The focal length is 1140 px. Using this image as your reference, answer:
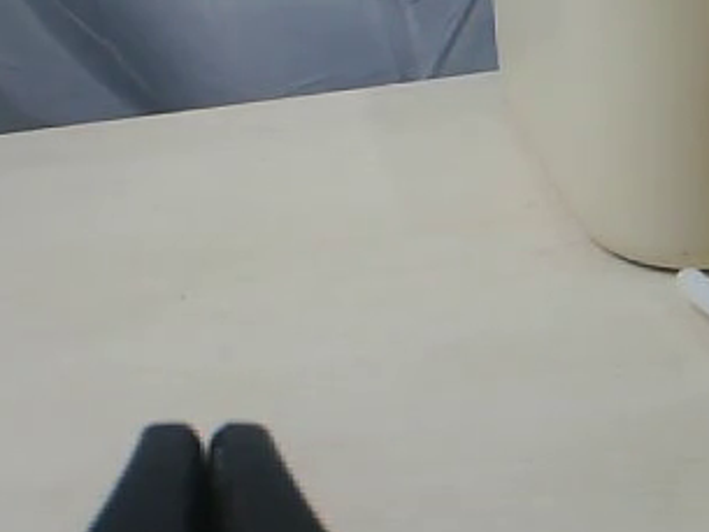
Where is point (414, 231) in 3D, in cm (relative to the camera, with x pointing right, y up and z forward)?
(2.8, 1.6, 54.1)

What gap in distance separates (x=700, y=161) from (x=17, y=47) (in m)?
0.598

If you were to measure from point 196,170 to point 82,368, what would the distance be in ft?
0.579

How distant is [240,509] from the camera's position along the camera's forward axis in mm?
96

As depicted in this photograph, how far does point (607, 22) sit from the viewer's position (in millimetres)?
444

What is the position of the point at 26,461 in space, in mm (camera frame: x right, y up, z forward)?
(-122, -73, 420)

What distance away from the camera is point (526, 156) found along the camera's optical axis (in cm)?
59.6

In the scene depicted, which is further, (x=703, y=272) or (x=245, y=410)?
(x=703, y=272)

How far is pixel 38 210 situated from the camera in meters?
0.590

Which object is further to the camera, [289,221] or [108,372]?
[289,221]

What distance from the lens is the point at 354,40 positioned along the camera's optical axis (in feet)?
2.785

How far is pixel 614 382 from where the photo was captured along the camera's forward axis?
44.0 cm

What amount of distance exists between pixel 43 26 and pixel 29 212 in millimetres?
331

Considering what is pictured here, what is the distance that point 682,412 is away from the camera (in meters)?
0.423

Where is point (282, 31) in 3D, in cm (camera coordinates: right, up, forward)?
(-5.3, 17.6, 84.8)

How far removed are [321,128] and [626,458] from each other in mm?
299

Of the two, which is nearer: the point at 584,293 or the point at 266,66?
the point at 584,293

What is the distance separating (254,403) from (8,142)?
1.021 ft

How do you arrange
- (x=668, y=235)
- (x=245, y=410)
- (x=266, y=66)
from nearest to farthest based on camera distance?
(x=245, y=410), (x=668, y=235), (x=266, y=66)

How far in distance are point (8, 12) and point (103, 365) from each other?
49.5 cm

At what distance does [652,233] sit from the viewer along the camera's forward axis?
1.588ft

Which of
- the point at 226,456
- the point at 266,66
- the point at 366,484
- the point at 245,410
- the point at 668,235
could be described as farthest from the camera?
the point at 266,66

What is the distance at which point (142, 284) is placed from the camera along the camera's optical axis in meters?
0.519
